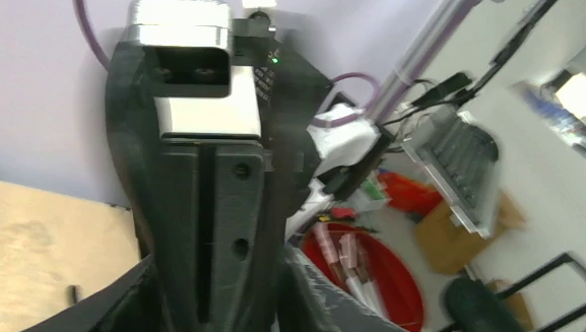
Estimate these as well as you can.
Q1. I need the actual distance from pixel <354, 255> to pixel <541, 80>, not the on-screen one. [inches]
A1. 103.5 inches

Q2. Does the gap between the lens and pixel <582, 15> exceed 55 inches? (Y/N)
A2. Y

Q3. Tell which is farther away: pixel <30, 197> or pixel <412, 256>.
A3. pixel <412, 256>

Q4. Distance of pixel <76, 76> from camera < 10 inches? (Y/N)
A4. N

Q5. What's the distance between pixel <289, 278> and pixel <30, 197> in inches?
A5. 28.8 inches

